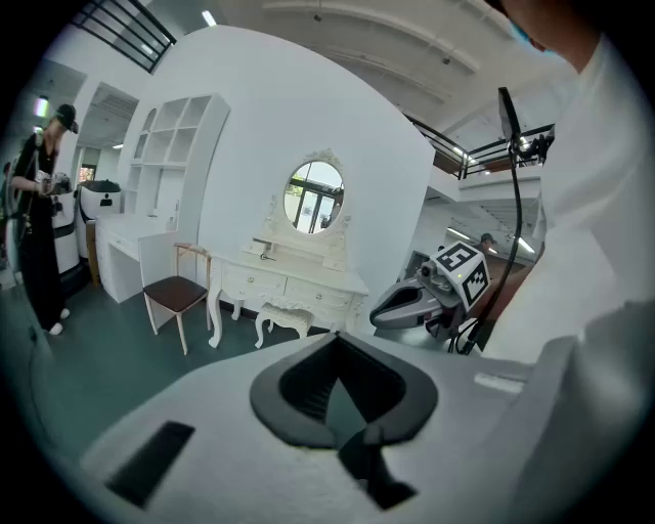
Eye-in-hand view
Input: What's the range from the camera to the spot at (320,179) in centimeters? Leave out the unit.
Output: 122.3
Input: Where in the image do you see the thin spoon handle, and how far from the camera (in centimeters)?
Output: can't see any thin spoon handle
